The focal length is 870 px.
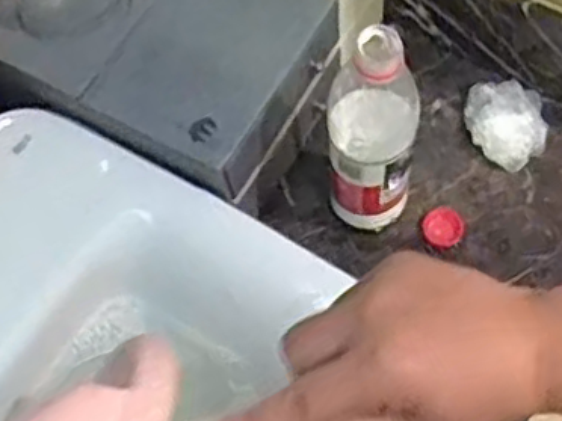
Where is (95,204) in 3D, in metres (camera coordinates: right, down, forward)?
(-0.133, -0.004, 0.644)

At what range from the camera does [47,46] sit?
25.71 inches

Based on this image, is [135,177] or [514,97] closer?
[135,177]

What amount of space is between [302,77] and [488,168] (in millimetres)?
181

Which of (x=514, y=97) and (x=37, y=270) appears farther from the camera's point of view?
(x=514, y=97)

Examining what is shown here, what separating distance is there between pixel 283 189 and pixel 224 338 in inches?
6.14

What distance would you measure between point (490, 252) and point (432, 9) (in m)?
0.217

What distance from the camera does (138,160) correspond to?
0.650 metres

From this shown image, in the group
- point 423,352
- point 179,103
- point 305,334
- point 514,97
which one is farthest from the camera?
point 514,97

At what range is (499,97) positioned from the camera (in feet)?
2.362

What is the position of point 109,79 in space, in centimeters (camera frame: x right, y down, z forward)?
(-12.3, -9.5, 64.1)

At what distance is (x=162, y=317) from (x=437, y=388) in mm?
315

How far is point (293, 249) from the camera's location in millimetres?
624

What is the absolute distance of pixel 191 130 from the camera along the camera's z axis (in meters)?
0.619

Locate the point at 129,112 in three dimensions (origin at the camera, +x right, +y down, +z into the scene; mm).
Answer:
(-107, -70, 629)

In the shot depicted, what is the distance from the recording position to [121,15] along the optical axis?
659mm

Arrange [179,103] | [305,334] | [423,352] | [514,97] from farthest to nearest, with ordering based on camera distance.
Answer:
1. [514,97]
2. [179,103]
3. [305,334]
4. [423,352]

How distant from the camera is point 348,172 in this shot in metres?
0.634

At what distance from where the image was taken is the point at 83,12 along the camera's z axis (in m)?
0.663

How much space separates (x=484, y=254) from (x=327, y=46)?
0.214 metres

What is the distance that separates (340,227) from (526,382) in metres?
0.361

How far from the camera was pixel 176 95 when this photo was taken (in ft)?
2.067
